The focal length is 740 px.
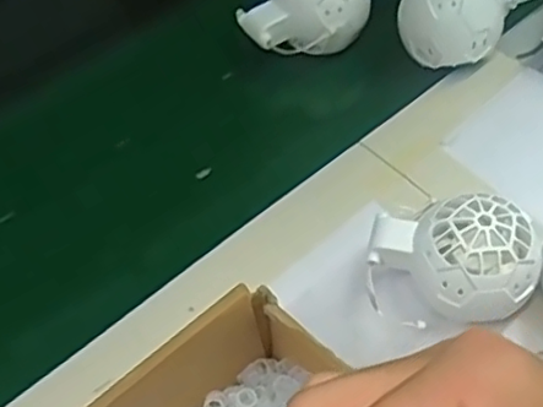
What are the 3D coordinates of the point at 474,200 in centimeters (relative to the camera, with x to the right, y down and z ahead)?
(9.6, -0.1, 33.9)

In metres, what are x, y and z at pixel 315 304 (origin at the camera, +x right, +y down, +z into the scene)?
(0.024, 0.052, 0.376)

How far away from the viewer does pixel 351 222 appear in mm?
399

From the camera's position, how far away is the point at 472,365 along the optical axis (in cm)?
19.4

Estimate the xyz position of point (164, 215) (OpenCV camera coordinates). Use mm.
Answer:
(-61, 8, 458)

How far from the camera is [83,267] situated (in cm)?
43.2

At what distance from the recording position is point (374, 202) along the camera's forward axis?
40.6 cm

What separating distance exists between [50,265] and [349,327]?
0.572 ft

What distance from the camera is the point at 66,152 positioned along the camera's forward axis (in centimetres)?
52.6

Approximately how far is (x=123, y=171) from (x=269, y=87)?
0.112 meters

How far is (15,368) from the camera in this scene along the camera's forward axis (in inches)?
15.22

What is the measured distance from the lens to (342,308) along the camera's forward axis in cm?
37.1

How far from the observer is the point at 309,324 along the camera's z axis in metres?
0.371

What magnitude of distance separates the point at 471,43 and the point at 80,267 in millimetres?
261

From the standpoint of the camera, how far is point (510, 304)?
332 mm
